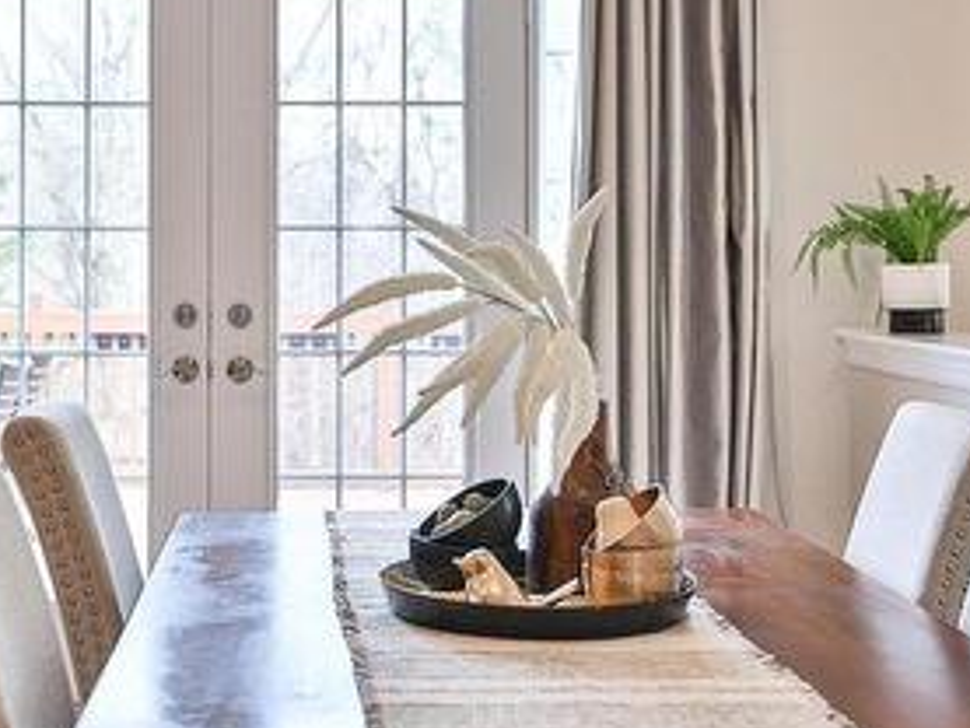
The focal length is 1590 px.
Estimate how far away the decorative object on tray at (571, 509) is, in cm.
211.5
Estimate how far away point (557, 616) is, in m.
1.95
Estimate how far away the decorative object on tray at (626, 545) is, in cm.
201.0
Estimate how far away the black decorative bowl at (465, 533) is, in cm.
217.4
